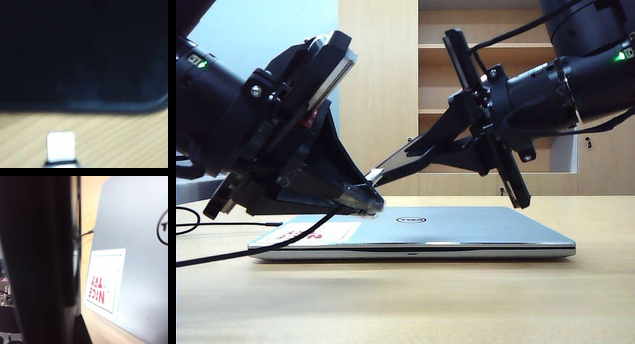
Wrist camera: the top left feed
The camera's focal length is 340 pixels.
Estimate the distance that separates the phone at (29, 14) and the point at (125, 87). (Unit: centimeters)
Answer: 3.1 centimeters.
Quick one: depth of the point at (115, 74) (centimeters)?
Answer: 9.1 centimeters.
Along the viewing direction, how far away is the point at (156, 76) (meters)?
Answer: 0.093 meters.
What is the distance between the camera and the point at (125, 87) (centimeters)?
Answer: 9.1 centimeters.
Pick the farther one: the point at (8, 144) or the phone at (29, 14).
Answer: The point at (8, 144).
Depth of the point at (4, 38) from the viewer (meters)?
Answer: 0.087 meters.
